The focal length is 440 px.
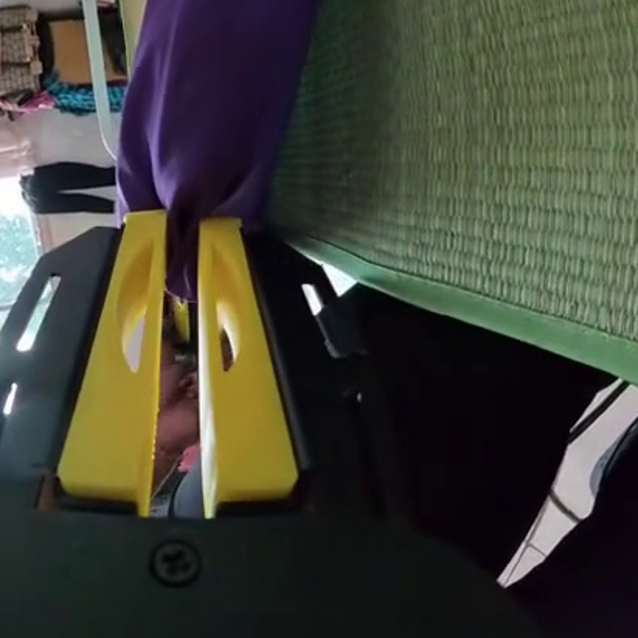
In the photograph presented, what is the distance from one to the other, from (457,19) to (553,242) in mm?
127

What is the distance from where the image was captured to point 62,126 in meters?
3.186

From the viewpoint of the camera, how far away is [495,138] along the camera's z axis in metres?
0.214

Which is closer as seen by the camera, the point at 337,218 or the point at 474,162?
the point at 474,162

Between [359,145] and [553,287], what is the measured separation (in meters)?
0.163

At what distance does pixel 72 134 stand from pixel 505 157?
4126mm

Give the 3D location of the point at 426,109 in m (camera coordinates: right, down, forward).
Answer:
(0.069, -0.118, 0.243)

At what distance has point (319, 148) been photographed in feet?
1.107

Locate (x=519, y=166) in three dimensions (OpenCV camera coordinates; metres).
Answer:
(0.105, -0.070, 0.208)

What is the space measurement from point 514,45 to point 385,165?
0.114 metres

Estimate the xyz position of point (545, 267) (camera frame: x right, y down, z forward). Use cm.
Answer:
(11.4, -2.0, 21.1)

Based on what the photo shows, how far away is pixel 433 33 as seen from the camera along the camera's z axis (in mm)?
220

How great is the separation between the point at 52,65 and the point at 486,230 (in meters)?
3.318

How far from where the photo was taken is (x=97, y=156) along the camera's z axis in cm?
345.3

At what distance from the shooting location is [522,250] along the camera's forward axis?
0.718ft

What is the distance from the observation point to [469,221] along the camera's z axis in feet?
0.791

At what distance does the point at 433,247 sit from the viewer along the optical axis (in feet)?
0.871

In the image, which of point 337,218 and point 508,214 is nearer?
point 508,214

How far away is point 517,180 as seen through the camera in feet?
0.693

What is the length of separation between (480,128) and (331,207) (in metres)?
0.146
